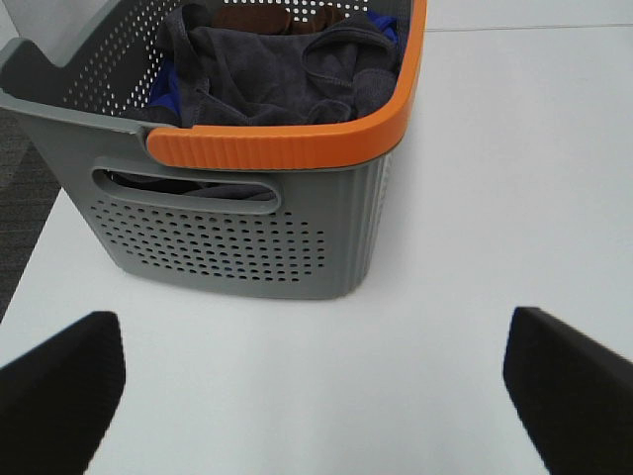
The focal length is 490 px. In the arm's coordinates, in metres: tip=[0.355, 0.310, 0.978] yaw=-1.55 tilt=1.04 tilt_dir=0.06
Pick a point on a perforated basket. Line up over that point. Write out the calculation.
Perforated basket: at (247, 247)
Going straight down, the gripper lands: below the image
Error right in the image ≈ -0.054 m
Error up in the image ≈ 0.150 m
Image right, in the arm's axes = (cos(yaw), sin(yaw)) = (cos(-1.55), sin(-1.55)) = (0.021, -1.000)
Image up, in the arm's axes = (-sin(yaw), cos(yaw)) = (1.000, 0.021)
Move = error right × image right + error up × image up = -0.054 × (0.021, -1.000) + 0.150 × (1.000, 0.021) = (0.149, 0.057) m
New position = tip + move = (0.355, 0.310) + (0.149, 0.057) = (0.504, 0.367) m
Length of the move = √(0.149² + 0.057²) = 0.160 m
Lined up to begin with (within 0.02 m)? 0.160 ≥ 0.02, so no
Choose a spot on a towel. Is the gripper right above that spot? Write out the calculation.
Towel: at (267, 79)
Going straight down, the gripper lands: below the image
Error right in the image ≈ -0.057 m
Error up in the image ≈ 0.386 m
Image right, in the arm's axes = (cos(yaw), sin(yaw)) = (cos(-1.55), sin(-1.55)) = (0.021, -1.000)
Image up, in the arm's axes = (-sin(yaw), cos(yaw)) = (1.000, 0.021)
Move = error right × image right + error up × image up = -0.057 × (0.021, -1.000) + 0.386 × (1.000, 0.021) = (0.385, 0.065) m
New position = tip + move = (0.355, 0.310) + (0.385, 0.065) = (0.740, 0.375) m
Length of the move = √(0.385² + 0.065²) = 0.390 m
Lined up (within 0.02 m)? 0.390 ≥ 0.02, so no
